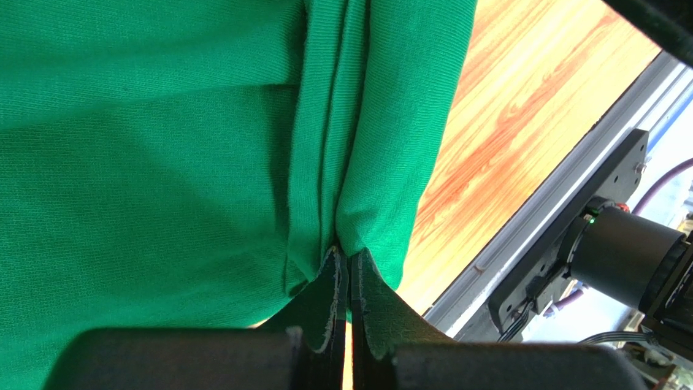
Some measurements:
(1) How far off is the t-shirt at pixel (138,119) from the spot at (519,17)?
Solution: 16.4cm
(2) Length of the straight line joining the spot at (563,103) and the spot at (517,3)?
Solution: 8.7cm
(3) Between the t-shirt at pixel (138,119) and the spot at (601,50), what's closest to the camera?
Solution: the t-shirt at pixel (138,119)
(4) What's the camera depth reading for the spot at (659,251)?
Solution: 25.5cm
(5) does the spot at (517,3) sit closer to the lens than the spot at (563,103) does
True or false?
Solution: true
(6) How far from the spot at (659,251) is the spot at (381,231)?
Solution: 22.4cm
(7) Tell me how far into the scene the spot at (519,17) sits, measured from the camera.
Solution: 17.8cm
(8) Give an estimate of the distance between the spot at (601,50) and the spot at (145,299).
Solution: 27.2cm
